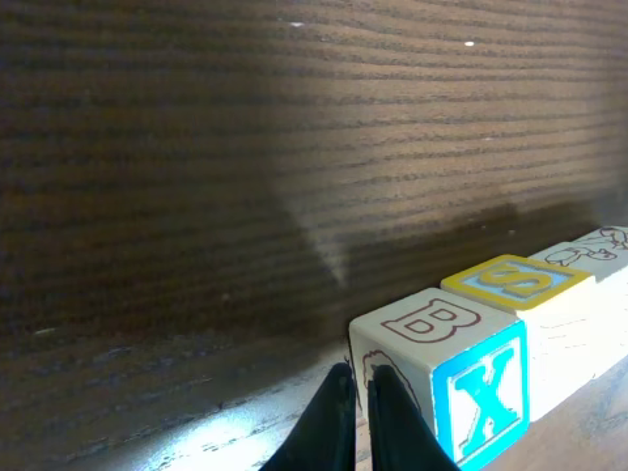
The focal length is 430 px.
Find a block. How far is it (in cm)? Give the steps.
Position in the image: (535, 289)
Endpoints: (500, 257), (585, 382)
Size in pixels = √((585 − 500)² + (382 − 257)²) = 151 px
Physical size ≈ 4.0 cm
Depth = focal length × physical size / size in pixels = 430 × 4.0 / 151 = 11.4 cm
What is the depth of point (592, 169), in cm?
15.7
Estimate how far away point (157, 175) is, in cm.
7.8
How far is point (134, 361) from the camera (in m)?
0.081
